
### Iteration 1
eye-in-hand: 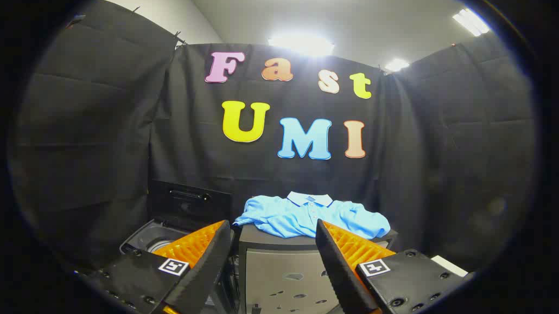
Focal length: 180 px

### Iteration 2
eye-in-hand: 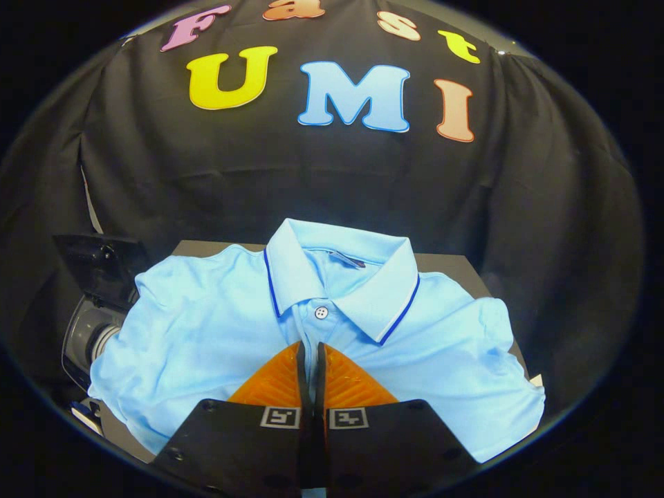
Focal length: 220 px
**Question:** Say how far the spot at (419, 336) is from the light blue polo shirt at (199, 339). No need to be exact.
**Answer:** Roughly 18 centimetres

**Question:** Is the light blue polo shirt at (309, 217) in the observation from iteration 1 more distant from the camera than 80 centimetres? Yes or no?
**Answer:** No

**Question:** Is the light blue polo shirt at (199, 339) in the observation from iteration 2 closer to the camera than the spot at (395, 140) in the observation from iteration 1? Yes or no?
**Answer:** Yes

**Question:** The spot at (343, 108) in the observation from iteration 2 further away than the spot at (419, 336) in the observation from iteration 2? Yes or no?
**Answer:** Yes

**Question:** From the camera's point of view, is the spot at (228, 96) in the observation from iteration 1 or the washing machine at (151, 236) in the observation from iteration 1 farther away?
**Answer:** The spot at (228, 96) in the observation from iteration 1

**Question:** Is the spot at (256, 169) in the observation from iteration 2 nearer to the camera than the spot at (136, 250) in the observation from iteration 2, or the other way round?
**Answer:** The spot at (136, 250) in the observation from iteration 2

